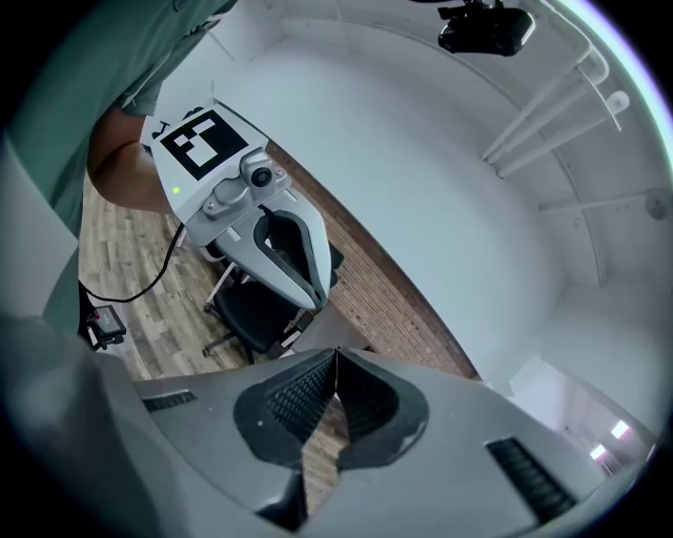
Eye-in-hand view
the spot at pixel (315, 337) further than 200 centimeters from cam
No.
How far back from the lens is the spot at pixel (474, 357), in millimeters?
About 1108 millimeters.
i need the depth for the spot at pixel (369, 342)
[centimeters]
About 142.3 centimeters.
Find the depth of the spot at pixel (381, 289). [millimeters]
About 1361 millimeters.
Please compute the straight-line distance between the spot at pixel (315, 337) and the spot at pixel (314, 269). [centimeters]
About 85.1 centimeters.
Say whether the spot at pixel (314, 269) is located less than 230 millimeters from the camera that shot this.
Yes.
